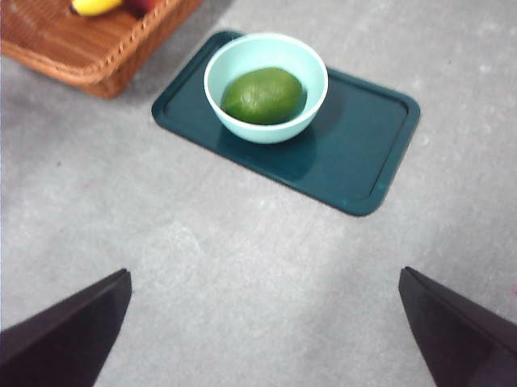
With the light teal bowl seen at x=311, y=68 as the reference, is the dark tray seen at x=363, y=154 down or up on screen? down
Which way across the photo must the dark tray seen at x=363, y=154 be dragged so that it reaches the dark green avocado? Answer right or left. left
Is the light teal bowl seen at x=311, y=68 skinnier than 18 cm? yes
